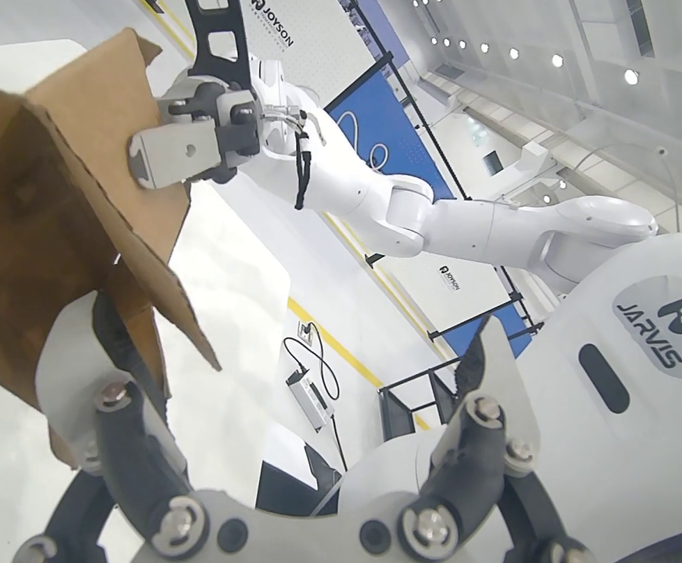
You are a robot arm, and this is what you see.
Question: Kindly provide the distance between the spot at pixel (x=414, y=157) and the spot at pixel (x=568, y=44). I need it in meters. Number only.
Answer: 3.178

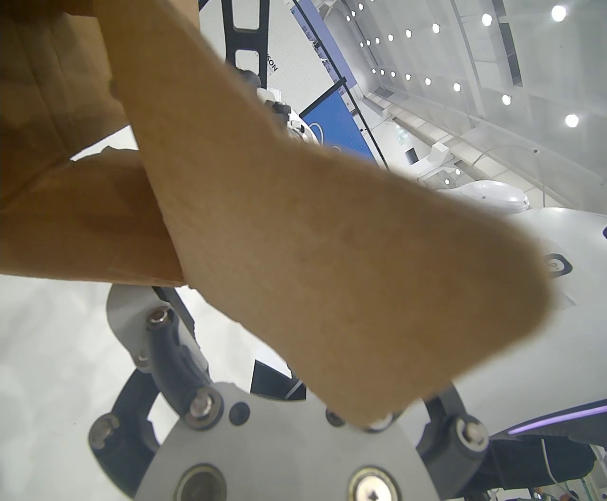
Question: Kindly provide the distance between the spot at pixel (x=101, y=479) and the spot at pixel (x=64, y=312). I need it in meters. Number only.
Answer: 0.178

